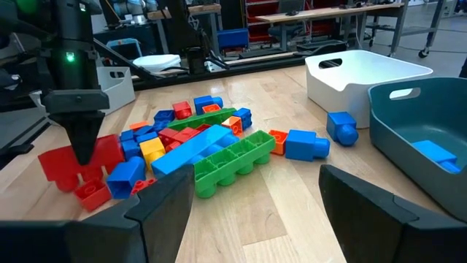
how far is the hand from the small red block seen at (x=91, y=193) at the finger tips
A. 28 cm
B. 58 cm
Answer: A
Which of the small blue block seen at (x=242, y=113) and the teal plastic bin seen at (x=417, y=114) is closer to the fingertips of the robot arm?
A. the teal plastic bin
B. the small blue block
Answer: B
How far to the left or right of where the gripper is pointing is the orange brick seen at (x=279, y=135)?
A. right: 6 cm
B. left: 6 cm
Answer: A
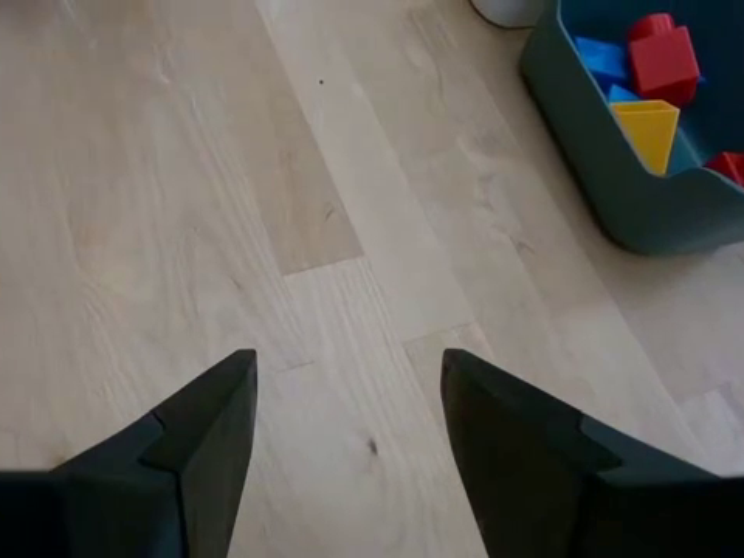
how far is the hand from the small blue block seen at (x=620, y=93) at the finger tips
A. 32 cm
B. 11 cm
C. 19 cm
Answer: A
